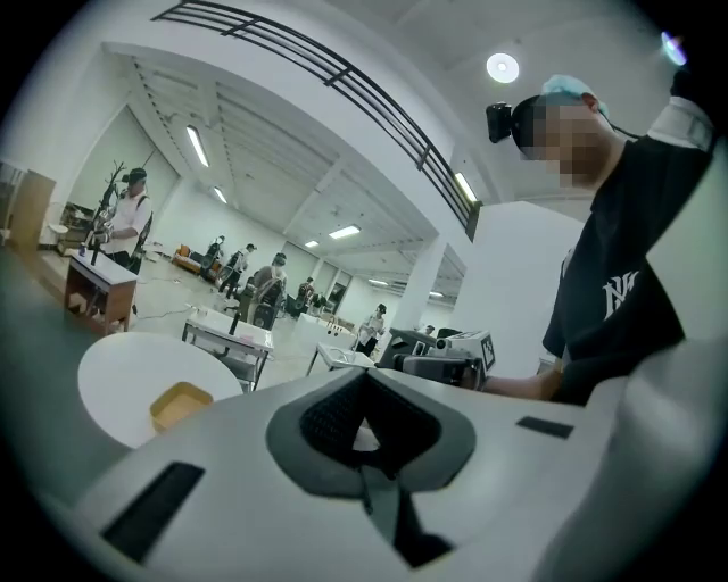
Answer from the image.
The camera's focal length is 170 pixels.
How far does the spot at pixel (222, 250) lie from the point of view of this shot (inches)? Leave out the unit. 172.0
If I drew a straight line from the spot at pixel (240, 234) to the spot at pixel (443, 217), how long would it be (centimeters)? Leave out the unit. 549.7
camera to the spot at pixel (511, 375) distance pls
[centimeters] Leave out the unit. 162.6
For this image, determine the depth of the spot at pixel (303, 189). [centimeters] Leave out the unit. 286.0
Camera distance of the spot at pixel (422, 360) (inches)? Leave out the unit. 7.8
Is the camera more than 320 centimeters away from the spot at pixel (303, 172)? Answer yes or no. no
